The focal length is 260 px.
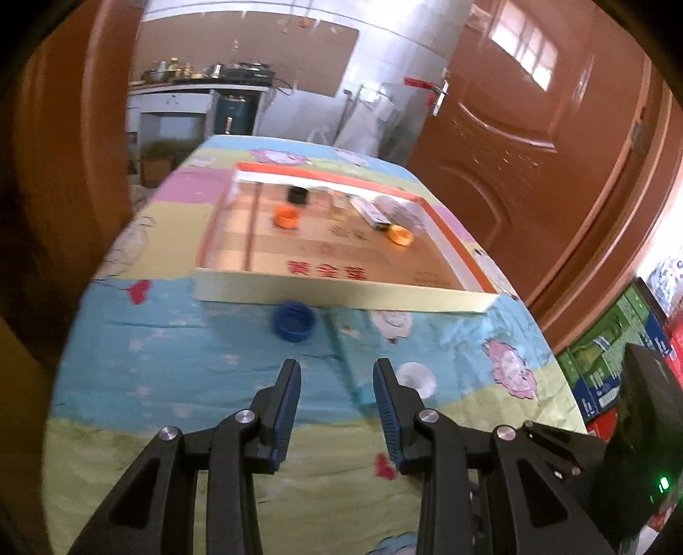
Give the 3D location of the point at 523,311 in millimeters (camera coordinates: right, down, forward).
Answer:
(279, 19, 326)

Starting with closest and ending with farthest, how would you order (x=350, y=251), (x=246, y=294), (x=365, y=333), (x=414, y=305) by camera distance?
1. (x=246, y=294)
2. (x=365, y=333)
3. (x=414, y=305)
4. (x=350, y=251)

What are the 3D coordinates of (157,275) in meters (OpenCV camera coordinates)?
(-0.153, -0.019, 0.182)

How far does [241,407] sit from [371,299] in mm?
131

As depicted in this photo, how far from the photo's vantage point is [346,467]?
13.3cm

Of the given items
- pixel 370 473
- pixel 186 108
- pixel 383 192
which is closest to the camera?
pixel 370 473

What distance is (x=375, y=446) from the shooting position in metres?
0.147

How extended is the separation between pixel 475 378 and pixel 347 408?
12.6 centimetres

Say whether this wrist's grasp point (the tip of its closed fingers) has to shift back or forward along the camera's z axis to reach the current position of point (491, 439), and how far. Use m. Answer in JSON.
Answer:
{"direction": "back", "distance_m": 0.065}

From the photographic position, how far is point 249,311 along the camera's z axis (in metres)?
0.190

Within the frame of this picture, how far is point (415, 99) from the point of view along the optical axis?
1424 millimetres

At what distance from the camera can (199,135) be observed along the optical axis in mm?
1403

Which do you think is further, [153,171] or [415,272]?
[153,171]

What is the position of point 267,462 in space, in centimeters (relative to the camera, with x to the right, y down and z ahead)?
(-2.1, 4.8, 6.4)

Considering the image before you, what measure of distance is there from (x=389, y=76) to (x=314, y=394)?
234.4 centimetres

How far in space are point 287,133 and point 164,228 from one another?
6.369 ft

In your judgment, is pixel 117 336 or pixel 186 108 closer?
pixel 117 336

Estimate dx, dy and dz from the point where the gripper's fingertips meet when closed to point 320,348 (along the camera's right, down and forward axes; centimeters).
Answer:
(-1.4, 0.1, 5.8)

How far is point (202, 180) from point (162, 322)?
25.0 centimetres

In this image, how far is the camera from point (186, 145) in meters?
1.413

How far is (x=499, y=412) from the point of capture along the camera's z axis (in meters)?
0.187

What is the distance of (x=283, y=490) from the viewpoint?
113mm

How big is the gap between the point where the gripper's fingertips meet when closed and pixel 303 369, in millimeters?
50

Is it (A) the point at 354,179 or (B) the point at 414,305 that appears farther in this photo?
(A) the point at 354,179

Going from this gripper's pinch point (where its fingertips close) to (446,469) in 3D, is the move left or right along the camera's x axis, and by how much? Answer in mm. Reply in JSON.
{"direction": "right", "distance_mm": 28}

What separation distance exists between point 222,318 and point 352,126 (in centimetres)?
159.4

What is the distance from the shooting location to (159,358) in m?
0.139
